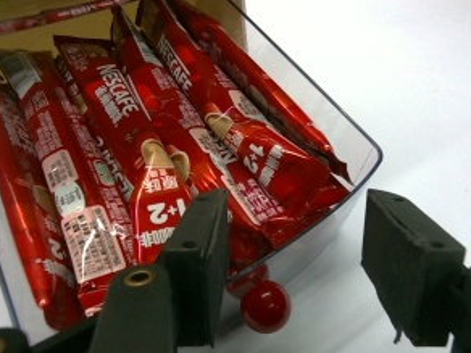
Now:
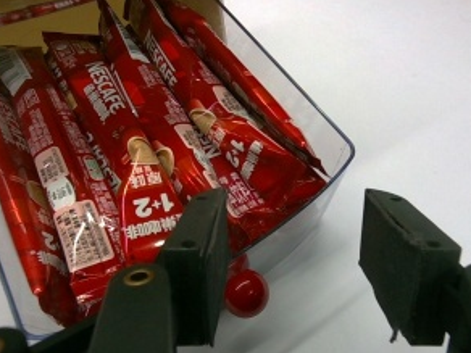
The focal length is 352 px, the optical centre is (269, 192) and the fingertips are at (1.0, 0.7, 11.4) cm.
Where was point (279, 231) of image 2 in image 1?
[299, 241]
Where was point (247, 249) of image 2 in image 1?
[266, 258]
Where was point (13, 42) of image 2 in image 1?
[23, 46]
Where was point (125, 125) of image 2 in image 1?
[138, 128]
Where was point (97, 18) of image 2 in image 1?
[109, 23]
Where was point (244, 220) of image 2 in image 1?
[263, 228]
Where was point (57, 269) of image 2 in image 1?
[64, 280]
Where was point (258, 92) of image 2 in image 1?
[277, 95]
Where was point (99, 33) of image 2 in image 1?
[110, 37]
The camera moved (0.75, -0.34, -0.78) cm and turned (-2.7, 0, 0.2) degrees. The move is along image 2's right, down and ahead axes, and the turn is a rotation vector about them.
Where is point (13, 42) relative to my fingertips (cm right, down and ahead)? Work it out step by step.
Same point in image 1: (23, 46)
Lens distortion: small
Corrected for the turn = (23, 46) rotated by (2.7, 0, -0.2) degrees = (17, 27)
Disparity in y = 27 − 42 = -15 px
Pixels from centre = 27 − 192 = -165 px
Depth = (focal length × move down − pixels from centre × move ahead) / disparity = (352 × (-0.34) − (-165) × (-0.78)) / (-15) = (-119.68 − 128.7) / (-15) = -248.38 / (-15) = 16.6 cm
Right of the camera ≈ -12.2 cm
Down from the camera ≈ -7.2 cm
From the fingertips = (right, down, depth) − fingertips = (-12.2, -7.2, 16.6) − (1.0, 0.7, 11.4) = (-13.2, -7.9, 5.2) cm
Is that point where the fingertips would close? no
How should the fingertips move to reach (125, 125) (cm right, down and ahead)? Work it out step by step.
Same point in image 1: (138, 128)
Lens distortion: small
Corrected for the turn = (138, 128) rotated by (2.7, 0, -0.2) degrees = (136, 111)
Disparity in y = 111 − 125 = -14 px
Pixels from centre = 111 − 192 = -81 px
Depth = (focal length × move down − pixels from centre × move ahead) / disparity = (352 × (-0.34) − (-81) × (-0.78)) / (-14) = (-119.68 − 63.18) / (-14) = -182.86 / (-14) = 13.1 cm
Right of the camera = (x − centre x) × depth / focal length = (125 − 269) × 13.1 / 352 = -5.4 cm
Down from the camera = (y − centre y) × depth / focal length = (125 − 192) × 13.1 / 352 = -2.5 cm
From the fingertips = (right, down, depth) − fingertips = (-5.4, -2.5, 13.1) − (1.0, 0.7, 11.4) = (-6.4, -3.2, 1.7) cm
Is that point where the fingertips would close? no
